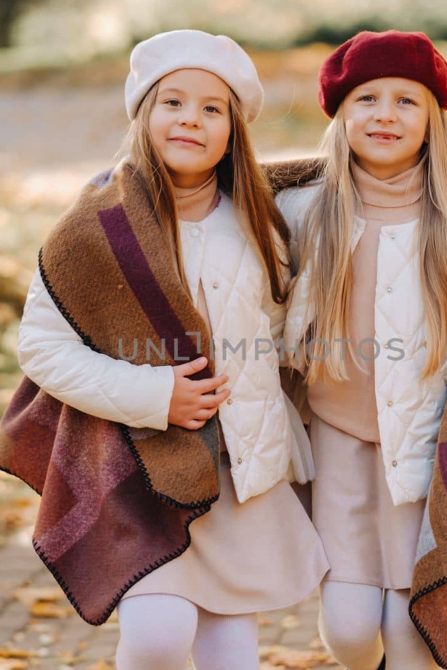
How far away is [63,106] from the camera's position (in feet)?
64.8

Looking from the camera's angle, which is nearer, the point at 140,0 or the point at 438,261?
the point at 438,261

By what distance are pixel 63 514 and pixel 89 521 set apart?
0.27ft

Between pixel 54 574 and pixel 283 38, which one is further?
pixel 283 38

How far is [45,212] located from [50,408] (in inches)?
362

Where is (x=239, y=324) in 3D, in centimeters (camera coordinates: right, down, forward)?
(4, -3, 280)

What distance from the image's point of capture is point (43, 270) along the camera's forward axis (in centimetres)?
271

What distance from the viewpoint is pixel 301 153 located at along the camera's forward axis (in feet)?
50.6

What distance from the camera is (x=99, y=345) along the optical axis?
2.70m

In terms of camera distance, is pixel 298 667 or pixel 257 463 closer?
pixel 257 463

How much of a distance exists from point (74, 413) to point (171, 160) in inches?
25.0

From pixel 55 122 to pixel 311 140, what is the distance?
4.66 metres

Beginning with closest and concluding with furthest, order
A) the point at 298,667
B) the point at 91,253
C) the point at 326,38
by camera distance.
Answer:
the point at 91,253
the point at 298,667
the point at 326,38

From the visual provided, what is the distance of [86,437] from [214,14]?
2206cm

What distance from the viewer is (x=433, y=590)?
2.70m

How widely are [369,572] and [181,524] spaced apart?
51 centimetres

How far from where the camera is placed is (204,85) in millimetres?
2789

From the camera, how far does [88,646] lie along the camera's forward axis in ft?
14.1

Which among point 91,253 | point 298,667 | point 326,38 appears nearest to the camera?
point 91,253

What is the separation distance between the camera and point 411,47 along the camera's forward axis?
2.82 meters

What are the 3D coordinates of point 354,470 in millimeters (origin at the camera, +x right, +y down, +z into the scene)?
(320, 331, 2899)

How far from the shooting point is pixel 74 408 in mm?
2784

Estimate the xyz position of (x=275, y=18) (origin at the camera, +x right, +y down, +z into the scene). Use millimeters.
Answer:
(1031, -6318, 23744)
